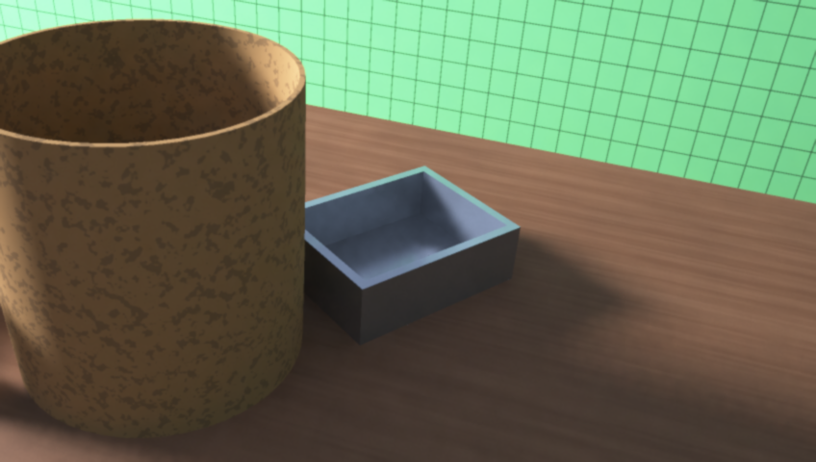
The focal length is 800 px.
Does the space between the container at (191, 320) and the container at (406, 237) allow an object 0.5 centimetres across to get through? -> yes
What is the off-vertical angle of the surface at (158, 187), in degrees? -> 0
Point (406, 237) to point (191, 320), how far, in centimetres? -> 15.0
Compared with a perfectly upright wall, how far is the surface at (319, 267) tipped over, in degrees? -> 0
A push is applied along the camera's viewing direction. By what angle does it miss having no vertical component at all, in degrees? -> 32
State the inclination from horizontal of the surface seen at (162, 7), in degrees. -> 90
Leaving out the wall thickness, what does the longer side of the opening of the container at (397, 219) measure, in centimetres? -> 7.7
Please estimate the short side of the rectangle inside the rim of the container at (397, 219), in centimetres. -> 5.9
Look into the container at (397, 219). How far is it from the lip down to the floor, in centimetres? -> 2.4
